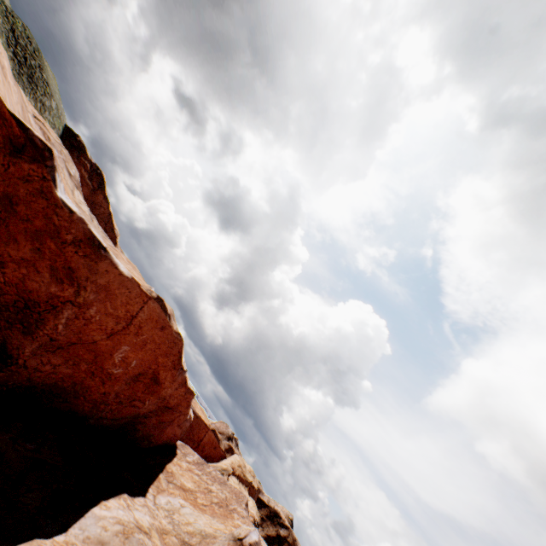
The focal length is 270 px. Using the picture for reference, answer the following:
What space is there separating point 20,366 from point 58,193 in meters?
9.03

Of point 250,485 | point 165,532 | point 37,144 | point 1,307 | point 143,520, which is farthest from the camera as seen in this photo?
point 250,485

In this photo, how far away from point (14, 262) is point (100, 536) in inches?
489

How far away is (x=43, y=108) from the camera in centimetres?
4172

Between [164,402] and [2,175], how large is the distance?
61.7 ft

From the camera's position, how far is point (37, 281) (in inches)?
482

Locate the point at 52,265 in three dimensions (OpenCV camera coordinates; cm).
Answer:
(-993, -33, 1229)

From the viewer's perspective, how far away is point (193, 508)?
20.8 m

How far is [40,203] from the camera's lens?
11750mm

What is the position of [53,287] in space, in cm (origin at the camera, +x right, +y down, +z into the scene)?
(-1000, 68, 1242)

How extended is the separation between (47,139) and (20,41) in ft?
129

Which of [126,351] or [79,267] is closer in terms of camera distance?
[79,267]

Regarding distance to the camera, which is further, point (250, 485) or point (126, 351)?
point (250, 485)

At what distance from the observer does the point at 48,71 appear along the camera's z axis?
48125 millimetres

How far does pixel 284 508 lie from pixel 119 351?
52.5 meters

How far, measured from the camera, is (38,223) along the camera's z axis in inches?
466

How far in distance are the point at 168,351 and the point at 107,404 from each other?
5.35 m

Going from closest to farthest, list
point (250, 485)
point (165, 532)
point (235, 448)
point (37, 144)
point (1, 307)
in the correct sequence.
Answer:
point (37, 144), point (1, 307), point (165, 532), point (250, 485), point (235, 448)

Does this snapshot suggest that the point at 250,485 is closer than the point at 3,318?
No

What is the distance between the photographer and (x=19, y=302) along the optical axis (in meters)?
12.5

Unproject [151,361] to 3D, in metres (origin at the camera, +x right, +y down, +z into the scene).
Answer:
(-8.07, 5.86, 18.12)

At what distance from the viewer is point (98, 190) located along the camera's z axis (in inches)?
2064

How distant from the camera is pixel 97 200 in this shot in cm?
5212
